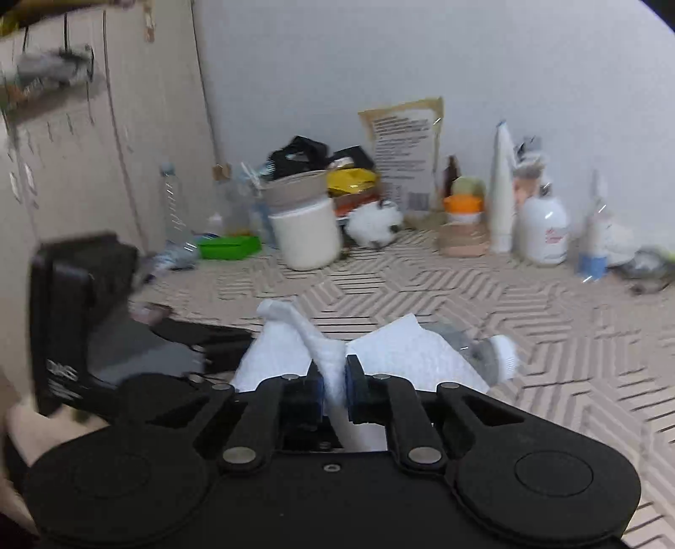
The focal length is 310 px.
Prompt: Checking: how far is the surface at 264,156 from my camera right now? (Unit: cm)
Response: 92.3 cm

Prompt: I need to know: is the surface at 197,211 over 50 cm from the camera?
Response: yes

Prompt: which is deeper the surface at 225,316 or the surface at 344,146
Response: the surface at 344,146

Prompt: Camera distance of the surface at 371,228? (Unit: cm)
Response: 45.6 cm

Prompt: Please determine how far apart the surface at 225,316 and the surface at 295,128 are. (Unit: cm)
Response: 64.9 cm

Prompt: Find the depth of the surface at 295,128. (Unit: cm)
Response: 79.8 cm

